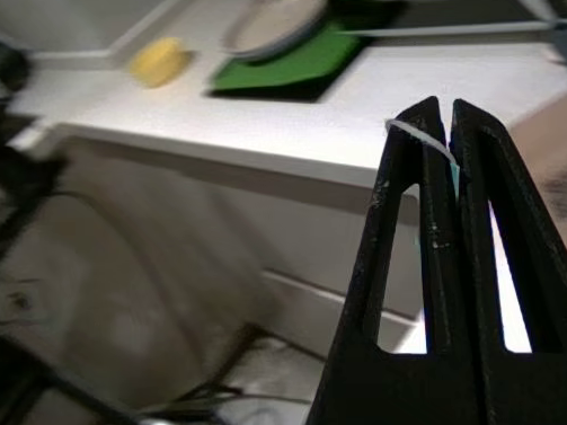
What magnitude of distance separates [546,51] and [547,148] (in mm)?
333

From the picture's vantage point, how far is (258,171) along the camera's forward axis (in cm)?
114.0

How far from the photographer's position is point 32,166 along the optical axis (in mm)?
1433

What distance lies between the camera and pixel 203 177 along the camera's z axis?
4.314 ft

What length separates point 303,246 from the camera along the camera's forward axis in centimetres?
125.9

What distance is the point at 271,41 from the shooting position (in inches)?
45.49

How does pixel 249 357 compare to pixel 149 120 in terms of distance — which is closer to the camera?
pixel 149 120

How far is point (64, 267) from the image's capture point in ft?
5.33

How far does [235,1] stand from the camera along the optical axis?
4.956ft

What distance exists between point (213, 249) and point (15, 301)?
1.314ft

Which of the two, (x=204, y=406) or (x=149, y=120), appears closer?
(x=149, y=120)

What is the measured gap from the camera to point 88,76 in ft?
5.43

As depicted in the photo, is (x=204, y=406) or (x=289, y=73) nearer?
(x=289, y=73)

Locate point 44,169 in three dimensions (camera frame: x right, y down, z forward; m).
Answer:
(-0.440, -0.083, 1.443)

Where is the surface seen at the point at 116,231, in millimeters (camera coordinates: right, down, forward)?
(-358, 39, 1682)

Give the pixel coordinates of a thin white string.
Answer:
(423, 138)

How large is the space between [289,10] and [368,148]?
427 millimetres

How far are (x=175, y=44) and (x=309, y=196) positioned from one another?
493mm
